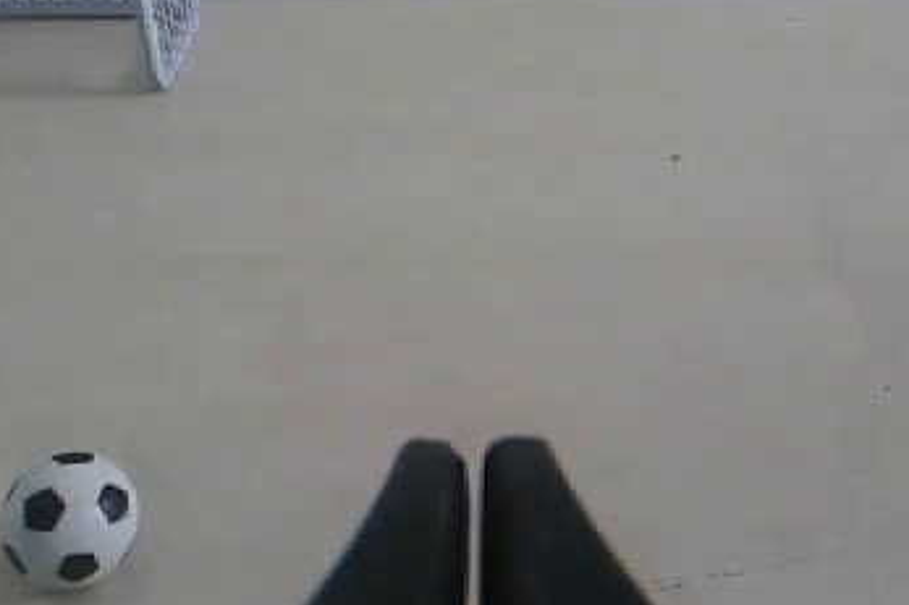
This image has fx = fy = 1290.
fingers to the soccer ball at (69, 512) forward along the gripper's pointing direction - 18.7 cm
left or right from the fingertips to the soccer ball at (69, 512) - Left
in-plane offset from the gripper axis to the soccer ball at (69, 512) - 10.7 cm to the left, 12.7 cm down
